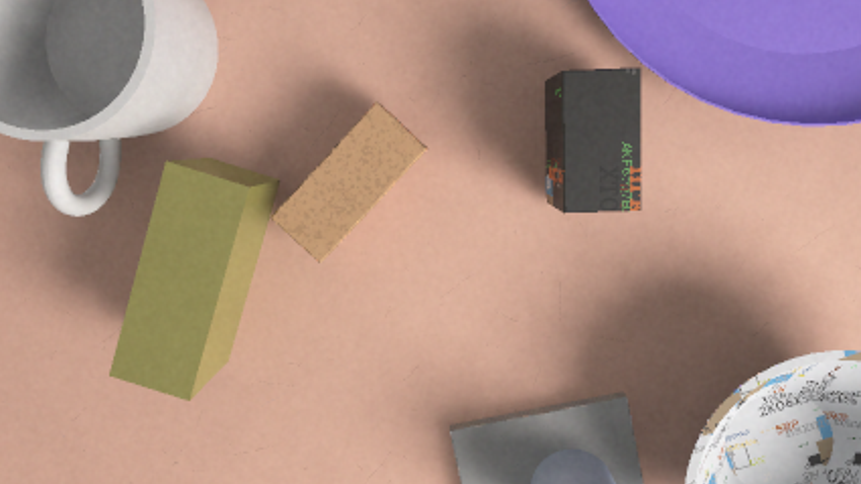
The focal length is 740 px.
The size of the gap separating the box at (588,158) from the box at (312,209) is 61mm.
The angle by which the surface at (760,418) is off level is 0 degrees.
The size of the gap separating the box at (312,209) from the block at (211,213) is 7mm.
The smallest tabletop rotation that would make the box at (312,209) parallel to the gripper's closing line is 47 degrees.
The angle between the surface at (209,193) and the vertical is 90 degrees.
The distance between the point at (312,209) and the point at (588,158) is 132mm.
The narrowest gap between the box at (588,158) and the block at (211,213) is 139mm.
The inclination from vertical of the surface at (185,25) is 1 degree.
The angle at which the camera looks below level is 82 degrees.
